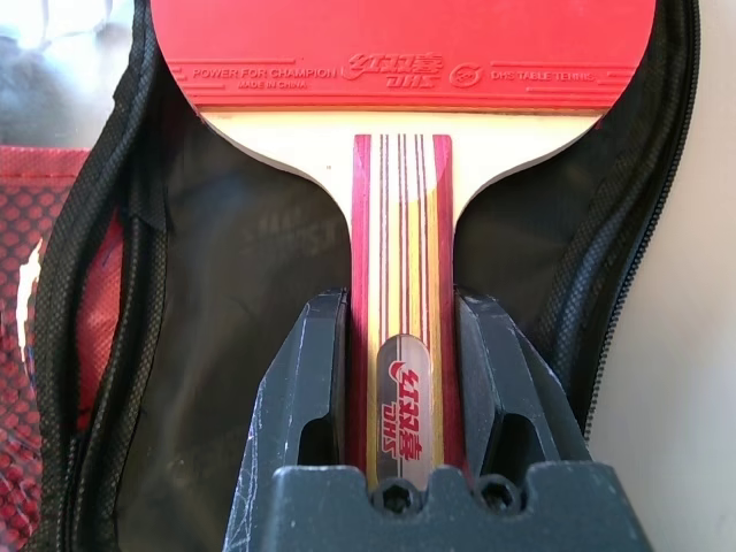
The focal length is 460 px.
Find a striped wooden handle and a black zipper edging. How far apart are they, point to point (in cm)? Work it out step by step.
Striped wooden handle: at (405, 424), depth ~ 9.9 cm
Black zipper edging: at (635, 261), depth ~ 11.8 cm
Difference in the image plane ~ 7.2 cm
Depth difference = 11.8 - 9.9 = 1.9 cm
Total distance = sqrt(difference in the image plane**2 + depth difference**2) = sqrt(7.2**2 + 1.9**2) = 7.4 cm
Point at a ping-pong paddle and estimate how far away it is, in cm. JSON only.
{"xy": [403, 104], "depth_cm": 12.3}
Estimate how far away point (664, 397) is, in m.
0.110
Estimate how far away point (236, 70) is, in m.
0.125
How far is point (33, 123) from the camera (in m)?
0.155
